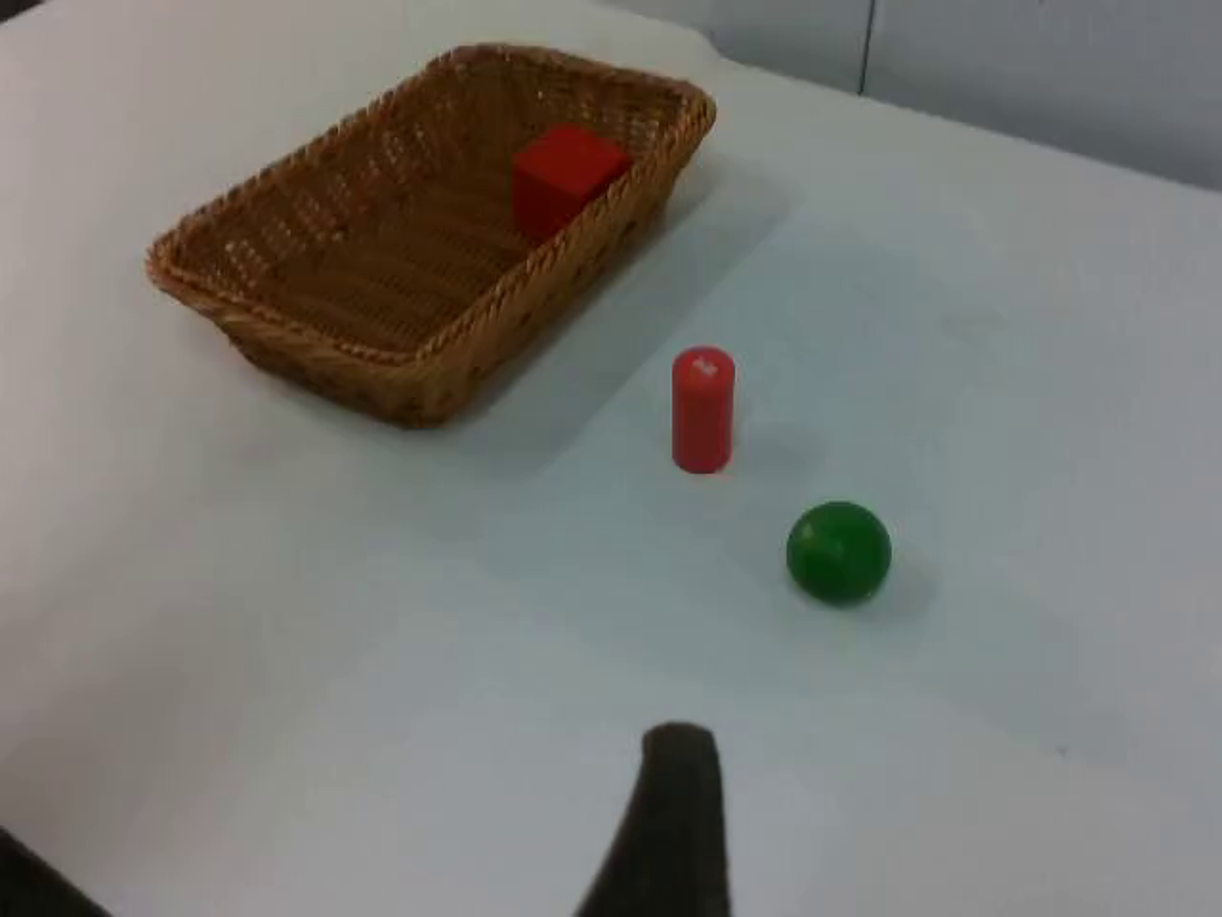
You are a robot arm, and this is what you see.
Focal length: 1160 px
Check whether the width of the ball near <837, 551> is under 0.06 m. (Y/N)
Y

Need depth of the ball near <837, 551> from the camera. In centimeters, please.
Its depth is about 48.3 cm.

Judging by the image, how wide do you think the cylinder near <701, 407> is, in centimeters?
Maybe 2.8 cm.

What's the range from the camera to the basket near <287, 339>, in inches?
Maybe 21.5 in.

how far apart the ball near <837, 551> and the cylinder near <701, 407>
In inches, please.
I'd say 3.7 in.

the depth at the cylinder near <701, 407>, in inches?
Its depth is about 20.8 in.

